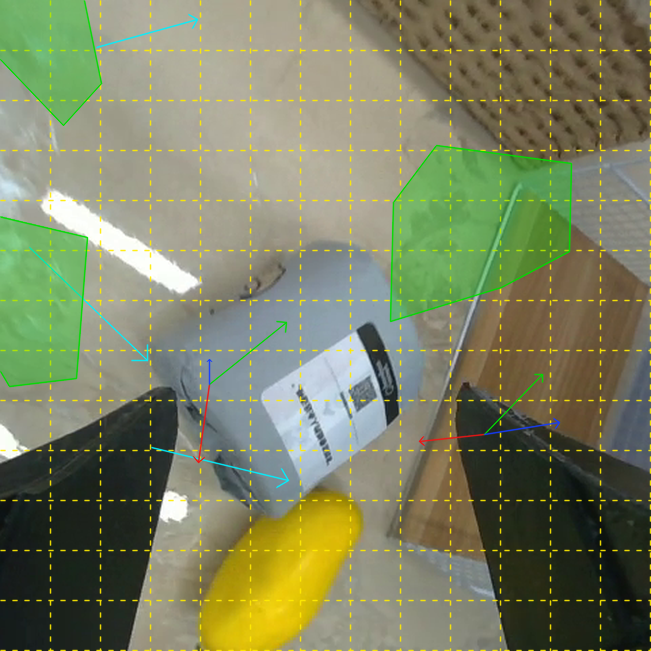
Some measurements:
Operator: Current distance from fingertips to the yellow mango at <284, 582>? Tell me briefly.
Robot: Roughly 20.0 cm.
